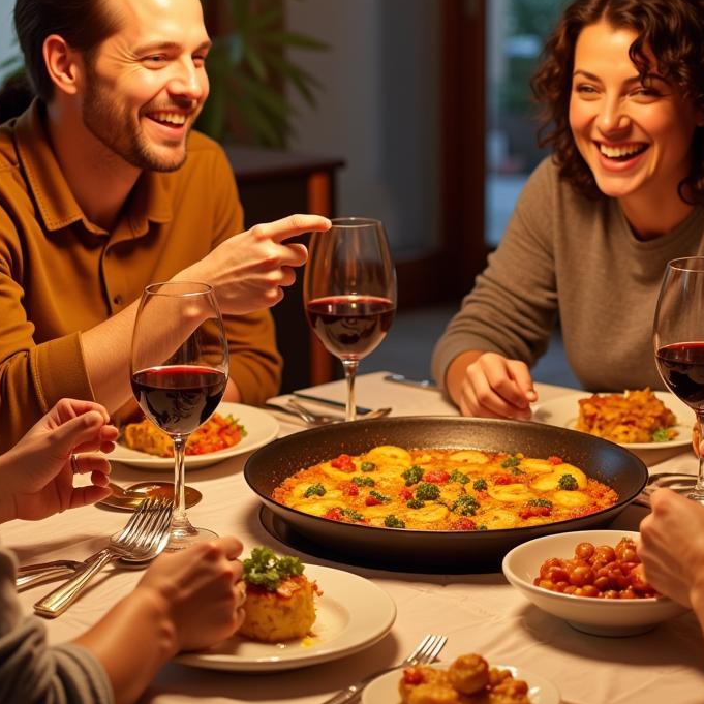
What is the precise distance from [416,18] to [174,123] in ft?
14.7

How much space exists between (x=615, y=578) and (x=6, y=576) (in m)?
0.60

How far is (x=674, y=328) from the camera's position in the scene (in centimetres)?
171

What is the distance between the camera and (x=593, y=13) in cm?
258

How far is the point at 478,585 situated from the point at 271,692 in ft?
1.08

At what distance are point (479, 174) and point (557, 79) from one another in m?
4.24

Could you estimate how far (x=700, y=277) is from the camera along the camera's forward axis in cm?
169

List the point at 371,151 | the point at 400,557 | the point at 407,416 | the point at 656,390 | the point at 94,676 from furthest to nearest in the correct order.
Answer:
the point at 371,151 → the point at 656,390 → the point at 407,416 → the point at 400,557 → the point at 94,676

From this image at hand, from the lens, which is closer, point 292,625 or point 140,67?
point 292,625

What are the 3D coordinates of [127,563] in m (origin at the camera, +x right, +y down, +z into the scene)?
(-0.25, 0.23, 1.60)

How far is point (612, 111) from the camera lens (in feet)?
8.16

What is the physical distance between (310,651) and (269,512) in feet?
1.53

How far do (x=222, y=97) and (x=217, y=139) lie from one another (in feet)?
0.63

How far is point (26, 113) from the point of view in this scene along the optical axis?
2.49m

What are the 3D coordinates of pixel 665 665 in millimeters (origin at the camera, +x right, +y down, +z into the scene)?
(294, 293, 1356)

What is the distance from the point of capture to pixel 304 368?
168 inches

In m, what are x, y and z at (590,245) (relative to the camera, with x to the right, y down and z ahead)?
(0.44, -0.20, 2.66)

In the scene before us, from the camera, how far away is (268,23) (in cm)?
492

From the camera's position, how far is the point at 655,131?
249 cm

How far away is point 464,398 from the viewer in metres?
2.20

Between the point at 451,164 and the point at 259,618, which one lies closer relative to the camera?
the point at 259,618

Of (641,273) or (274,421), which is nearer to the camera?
(274,421)

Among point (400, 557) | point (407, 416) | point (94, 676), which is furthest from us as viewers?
point (407, 416)
